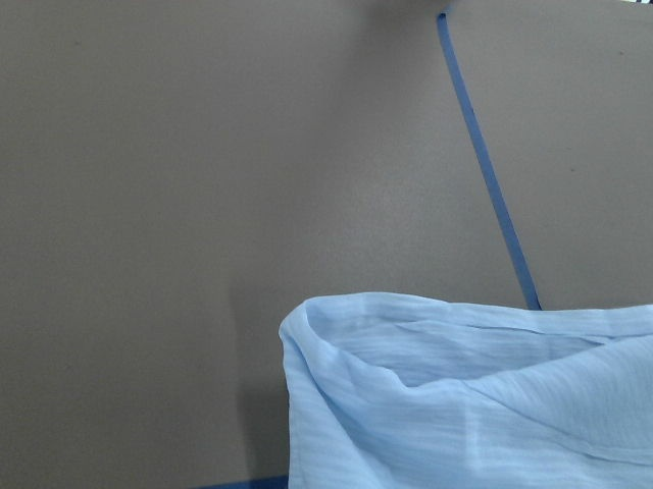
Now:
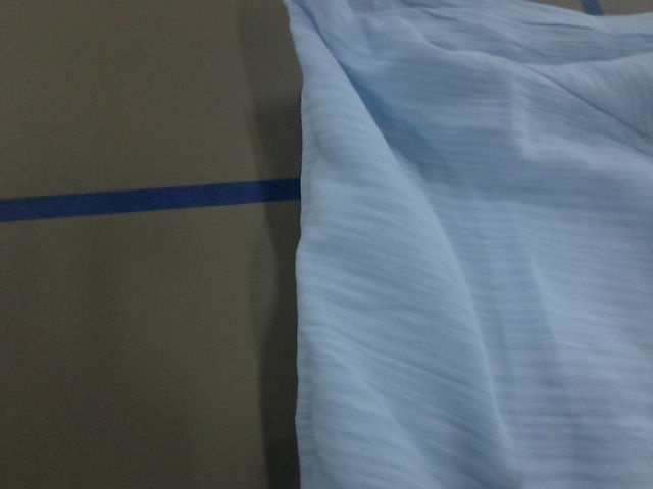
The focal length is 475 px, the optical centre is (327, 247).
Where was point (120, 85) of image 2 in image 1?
[122, 377]
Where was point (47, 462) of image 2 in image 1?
out of view
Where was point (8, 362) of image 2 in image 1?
out of view
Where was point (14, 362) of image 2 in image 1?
out of view
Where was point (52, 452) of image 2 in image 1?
out of view
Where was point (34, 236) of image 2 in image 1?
out of view
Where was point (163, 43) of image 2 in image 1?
[163, 329]
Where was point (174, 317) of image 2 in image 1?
out of view
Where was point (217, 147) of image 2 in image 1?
[212, 446]
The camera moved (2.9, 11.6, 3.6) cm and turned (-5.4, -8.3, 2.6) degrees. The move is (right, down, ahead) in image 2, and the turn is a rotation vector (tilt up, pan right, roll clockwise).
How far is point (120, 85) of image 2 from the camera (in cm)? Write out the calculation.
Match in image 1: (122, 377)
Lens distortion: small
Without the rotation = (122, 377) rotated by (5.4, 8.3, -2.6) degrees = (207, 332)
Shift in y = 332 - 85 = 247 px
Pixels from centre = 332 - 247 = 85 px
Depth = (focal length * move down - pixels from centre * move ahead) / shift = (475 * 11.6 - 85 * 3.6) / 247 = (5510 - 306) / 247 = 5204 / 247 = 21.1 cm
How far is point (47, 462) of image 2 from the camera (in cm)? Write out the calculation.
Match in image 1: out of view, so can't triangulate
Depth ~ 15.2 cm
